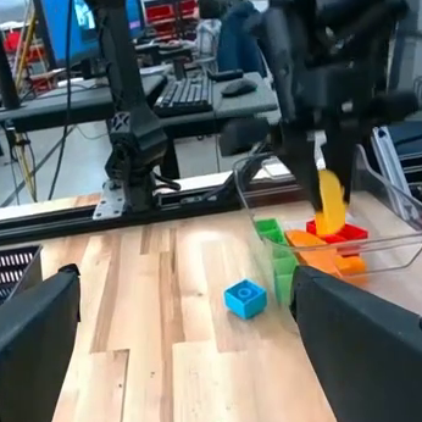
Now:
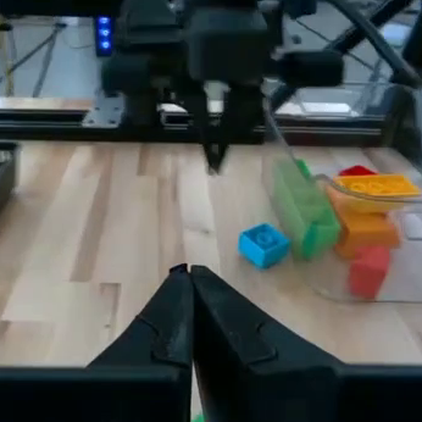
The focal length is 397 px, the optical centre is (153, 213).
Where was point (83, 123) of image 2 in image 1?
[93, 217]
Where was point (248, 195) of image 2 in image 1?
[235, 256]
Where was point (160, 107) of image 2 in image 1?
[156, 192]
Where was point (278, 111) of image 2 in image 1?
[255, 177]
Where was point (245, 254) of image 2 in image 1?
[231, 308]
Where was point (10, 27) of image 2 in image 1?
[27, 141]
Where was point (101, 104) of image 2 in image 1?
[107, 197]
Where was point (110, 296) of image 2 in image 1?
[122, 361]
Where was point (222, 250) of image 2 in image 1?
[213, 308]
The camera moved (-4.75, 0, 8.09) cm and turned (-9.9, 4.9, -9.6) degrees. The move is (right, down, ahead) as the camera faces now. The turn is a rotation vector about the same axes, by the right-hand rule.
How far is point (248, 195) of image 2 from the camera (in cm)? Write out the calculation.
Same point in image 1: (235, 256)
Lens distortion: small
Corrected for the turn = (235, 256) rotated by (9.9, -4.9, 9.6) degrees = (197, 197)
Shift in x = 197 - 248 = -51 px
Pixels from centre = 197 - 153 = 44 px
Depth = (focal length × move right - pixels from centre × move ahead) / shift = (397 × (-4.75) - 44 × 8.09) / (-51) = (-1885.75 - 355.96) / (-51) = -2241.71 / (-51) = 44.0 cm
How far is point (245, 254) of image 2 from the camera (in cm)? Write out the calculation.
Same point in image 1: (231, 308)
Lens distortion: small
Corrected for the turn = (231, 308) rotated by (9.9, -4.9, 9.6) degrees = (184, 246)
Shift in x = 184 - 245 = -61 px
Pixels from centre = 184 - 153 = 31 px
Depth = (focal length × move right - pixels from centre × move ahead) / shift = (397 × (-4.75) - 31 × 8.09) / (-61) = (-1885.75 - 250.79) / (-61) = -2136.54 / (-61) = 35.0 cm
